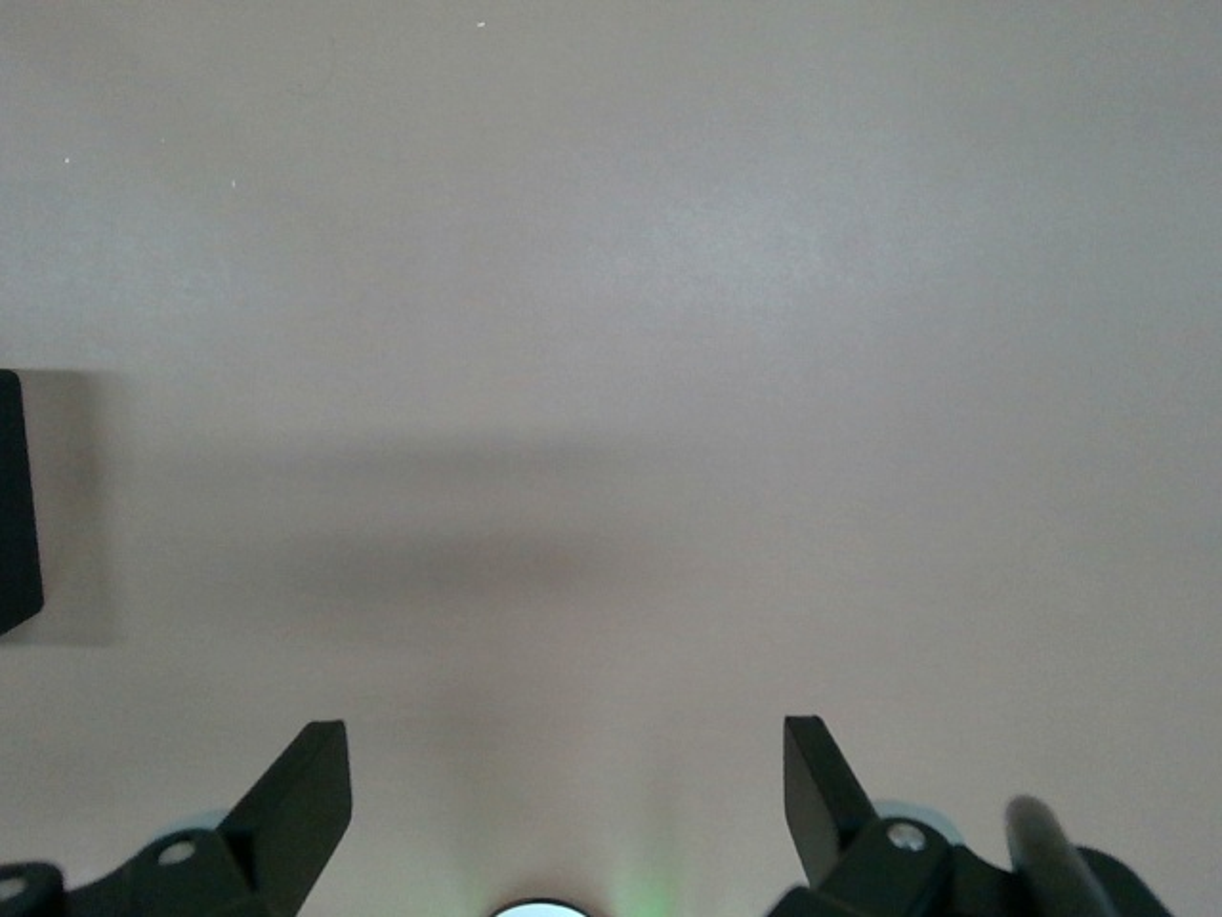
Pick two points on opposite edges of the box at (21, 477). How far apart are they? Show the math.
Real size ~ 21.2 cm
Edges: (21, 384), (21, 623)
Size in the image = 623 - 384 = 239 px
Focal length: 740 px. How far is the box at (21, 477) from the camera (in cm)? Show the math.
Distance = focal length * real size / size in the image = 740 * 21.2 / 239 = 65.6 cm
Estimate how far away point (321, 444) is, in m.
0.646
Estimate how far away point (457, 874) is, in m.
0.716
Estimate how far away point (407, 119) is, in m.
0.596
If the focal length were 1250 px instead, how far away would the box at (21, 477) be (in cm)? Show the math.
Distance = focal length * real size / size in the image = 1250 * 21.2 / 239 = 110.9 cm
